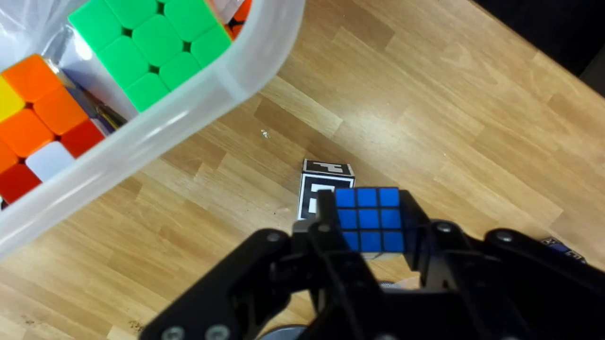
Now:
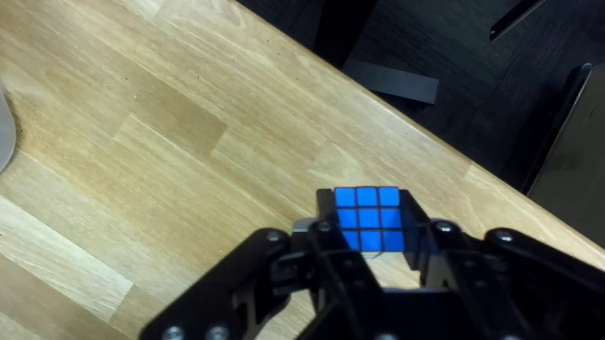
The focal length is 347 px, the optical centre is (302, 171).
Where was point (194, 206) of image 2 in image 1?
[377, 79]
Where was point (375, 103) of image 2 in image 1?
[486, 15]
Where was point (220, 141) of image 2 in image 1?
[393, 42]
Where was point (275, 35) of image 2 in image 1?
out of view
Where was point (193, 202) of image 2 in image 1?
[376, 77]
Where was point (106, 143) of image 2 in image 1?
[330, 45]
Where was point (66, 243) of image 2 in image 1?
[312, 100]
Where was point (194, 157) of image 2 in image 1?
[377, 52]
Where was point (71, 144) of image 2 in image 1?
[312, 46]
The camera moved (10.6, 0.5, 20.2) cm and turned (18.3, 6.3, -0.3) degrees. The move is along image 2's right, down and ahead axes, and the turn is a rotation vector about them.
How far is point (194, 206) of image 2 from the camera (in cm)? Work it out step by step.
Match in image 1: (377, 79)
Lens distortion: small
Corrected for the turn = (377, 79) rotated by (-18.3, -6.3, 0.3) degrees = (336, 193)
Shift in x = 336 − 194 = 142 px
Pixels from centre = 336 − 302 = 34 px
Depth = (focal length × move right − pixels from centre × move ahead) / shift = (347 × 10.6 − 34 × 20.2) / 142 = (3678.2 − 686.8) / 142 = 2991.4 / 142 = 21.1 cm
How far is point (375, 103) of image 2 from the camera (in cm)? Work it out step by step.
Match in image 1: (486, 15)
Lens distortion: small
Corrected for the turn = (486, 15) rotated by (-18.3, -6.3, 0.3) degrees = (428, 140)
Shift in x = 428 − 375 = 53 px
Pixels from centre = 428 − 302 = 126 px
Depth = (focal length × move right − pixels from centre × move ahead) / shift = (347 × 10.6 − 126 × 20.2) / 53 = (3678.2 − 2545.2) / 53 = 1133 / 53 = 21.4 cm
